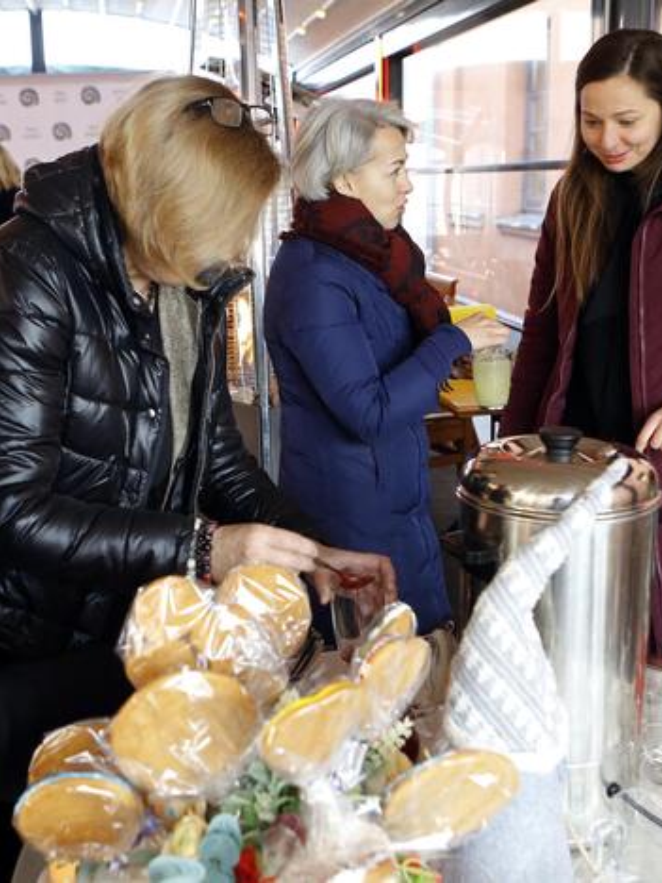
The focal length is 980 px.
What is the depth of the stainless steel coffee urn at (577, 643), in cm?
88.4
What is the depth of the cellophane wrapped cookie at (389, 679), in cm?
69.5
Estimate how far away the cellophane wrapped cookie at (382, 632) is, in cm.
79.6
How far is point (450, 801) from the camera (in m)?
0.64
